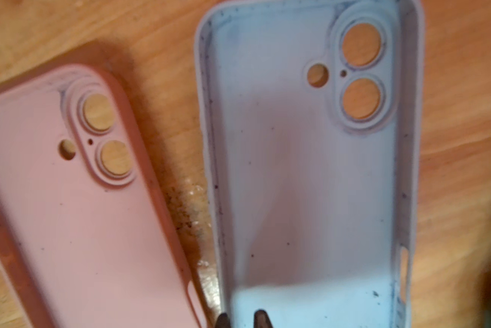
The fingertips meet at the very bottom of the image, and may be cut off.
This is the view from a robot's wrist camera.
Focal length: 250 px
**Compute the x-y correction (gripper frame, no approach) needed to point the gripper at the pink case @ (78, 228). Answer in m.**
It's 0.068 meters left and 0.022 meters up.

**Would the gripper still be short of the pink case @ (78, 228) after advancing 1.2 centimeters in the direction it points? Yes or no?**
yes

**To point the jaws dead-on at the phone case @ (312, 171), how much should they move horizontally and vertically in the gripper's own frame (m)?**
Move 0.028 meters right and 0.046 meters up.

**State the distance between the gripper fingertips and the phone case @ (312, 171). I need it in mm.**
I estimate 60 millimeters.

